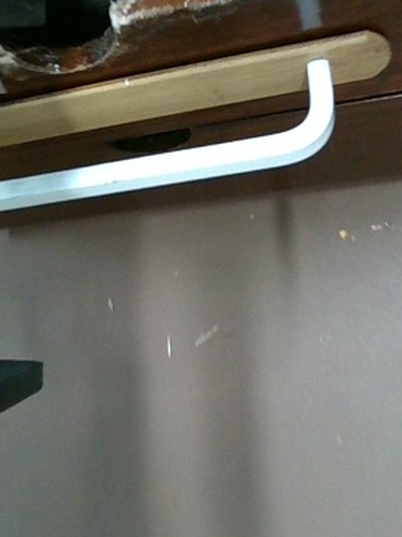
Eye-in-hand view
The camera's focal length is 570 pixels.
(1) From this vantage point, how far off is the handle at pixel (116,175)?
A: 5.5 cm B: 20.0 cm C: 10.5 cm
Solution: B
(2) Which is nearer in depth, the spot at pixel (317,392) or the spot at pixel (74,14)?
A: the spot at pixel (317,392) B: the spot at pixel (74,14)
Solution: B
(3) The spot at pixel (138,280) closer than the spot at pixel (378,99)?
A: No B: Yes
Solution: A
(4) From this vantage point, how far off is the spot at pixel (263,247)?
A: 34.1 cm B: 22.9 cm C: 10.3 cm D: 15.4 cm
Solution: A
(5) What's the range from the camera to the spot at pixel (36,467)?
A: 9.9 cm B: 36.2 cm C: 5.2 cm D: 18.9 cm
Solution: B
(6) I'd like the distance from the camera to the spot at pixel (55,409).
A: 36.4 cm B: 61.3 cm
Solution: A
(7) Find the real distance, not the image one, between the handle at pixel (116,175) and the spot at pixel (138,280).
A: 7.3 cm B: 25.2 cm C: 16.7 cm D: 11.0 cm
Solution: C
